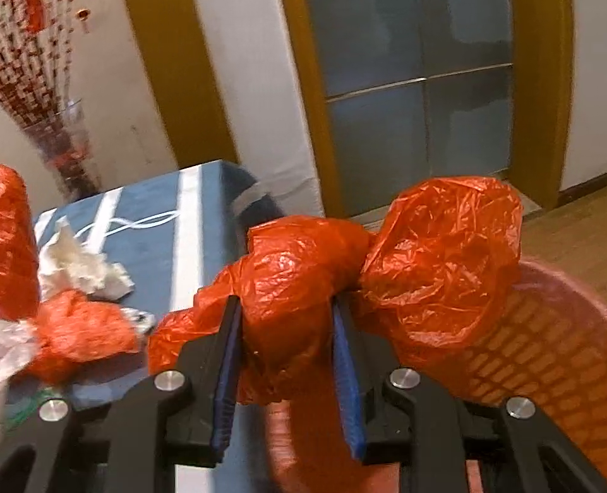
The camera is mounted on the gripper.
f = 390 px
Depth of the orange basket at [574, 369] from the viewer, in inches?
10.7
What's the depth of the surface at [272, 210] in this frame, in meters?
0.670
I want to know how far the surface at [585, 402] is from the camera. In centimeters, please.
24.8
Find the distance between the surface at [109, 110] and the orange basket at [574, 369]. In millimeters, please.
1028
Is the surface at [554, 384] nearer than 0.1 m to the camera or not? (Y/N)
N
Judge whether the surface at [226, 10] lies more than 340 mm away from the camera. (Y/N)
Y
